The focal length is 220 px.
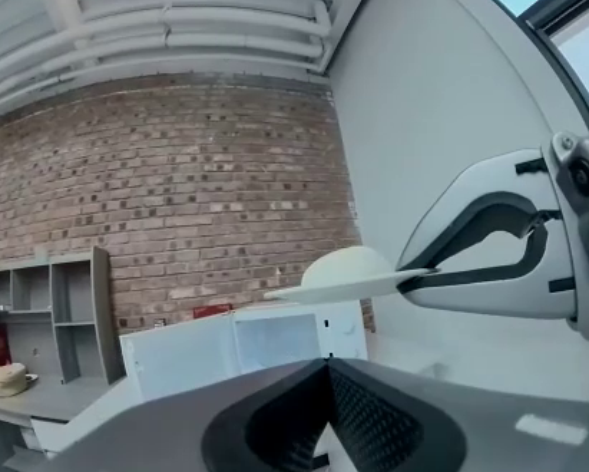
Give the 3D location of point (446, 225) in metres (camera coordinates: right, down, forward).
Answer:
(0.087, -0.007, 0.107)

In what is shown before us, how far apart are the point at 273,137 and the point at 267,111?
21.3 centimetres

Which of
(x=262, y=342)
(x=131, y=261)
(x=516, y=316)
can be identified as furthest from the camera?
(x=131, y=261)

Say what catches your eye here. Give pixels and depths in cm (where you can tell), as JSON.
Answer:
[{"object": "microwave", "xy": [254, 345], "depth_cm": 71.0}, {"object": "plate", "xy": [340, 281]}]

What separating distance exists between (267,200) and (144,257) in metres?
0.667

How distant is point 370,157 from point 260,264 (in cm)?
86.6

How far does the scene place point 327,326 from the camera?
0.579 m

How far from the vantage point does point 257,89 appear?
4.445 ft

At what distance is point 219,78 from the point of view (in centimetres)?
129.9

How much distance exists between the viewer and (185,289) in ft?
3.105

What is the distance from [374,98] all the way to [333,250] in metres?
0.942

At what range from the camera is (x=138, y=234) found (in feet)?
3.106

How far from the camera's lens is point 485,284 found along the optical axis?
8.5 centimetres

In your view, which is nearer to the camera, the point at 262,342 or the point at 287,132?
the point at 262,342

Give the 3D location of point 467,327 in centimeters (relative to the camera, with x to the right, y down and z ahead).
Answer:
(62.9, 33.3, 59.3)

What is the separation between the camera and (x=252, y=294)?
1022mm

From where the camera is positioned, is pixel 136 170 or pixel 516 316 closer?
pixel 516 316

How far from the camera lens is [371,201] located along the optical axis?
1.183 m
